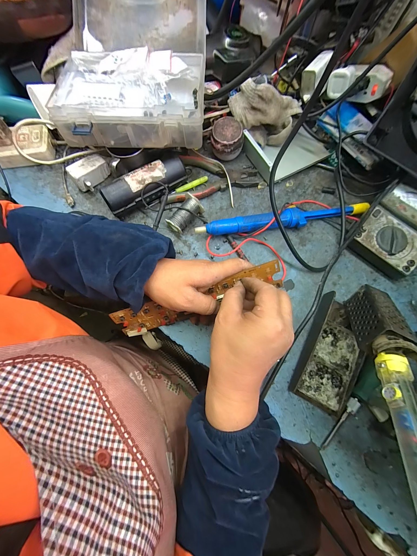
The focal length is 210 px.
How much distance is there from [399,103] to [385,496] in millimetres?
580

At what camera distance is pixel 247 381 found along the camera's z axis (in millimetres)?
221

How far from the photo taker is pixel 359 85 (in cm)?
39.1

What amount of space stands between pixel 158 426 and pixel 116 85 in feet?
1.59

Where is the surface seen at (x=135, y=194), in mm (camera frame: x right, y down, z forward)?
(-125, -143, 357)

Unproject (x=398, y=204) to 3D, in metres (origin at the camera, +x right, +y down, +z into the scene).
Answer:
(0.319, -0.123, 0.351)

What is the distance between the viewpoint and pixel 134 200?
36.0 cm

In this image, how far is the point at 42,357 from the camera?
0.20 m

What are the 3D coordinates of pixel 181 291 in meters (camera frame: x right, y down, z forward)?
(-0.032, 0.016, 0.249)

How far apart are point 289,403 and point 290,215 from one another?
298mm

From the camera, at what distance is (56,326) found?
0.789 feet

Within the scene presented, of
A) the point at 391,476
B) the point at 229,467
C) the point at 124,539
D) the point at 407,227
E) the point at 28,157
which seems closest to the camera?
the point at 124,539

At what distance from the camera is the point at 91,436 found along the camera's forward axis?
7.37 inches

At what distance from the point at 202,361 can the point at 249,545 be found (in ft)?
0.60

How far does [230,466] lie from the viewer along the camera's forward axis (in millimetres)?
201

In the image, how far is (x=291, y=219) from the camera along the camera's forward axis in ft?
1.21

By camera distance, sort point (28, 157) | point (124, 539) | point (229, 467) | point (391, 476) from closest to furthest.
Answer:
point (124, 539)
point (229, 467)
point (391, 476)
point (28, 157)

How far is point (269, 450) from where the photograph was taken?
0.22 meters

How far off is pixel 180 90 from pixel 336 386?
51.4 cm

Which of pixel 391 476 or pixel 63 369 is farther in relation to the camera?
pixel 391 476

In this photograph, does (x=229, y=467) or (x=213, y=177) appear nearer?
(x=229, y=467)

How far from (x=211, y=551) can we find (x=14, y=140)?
25.34 inches
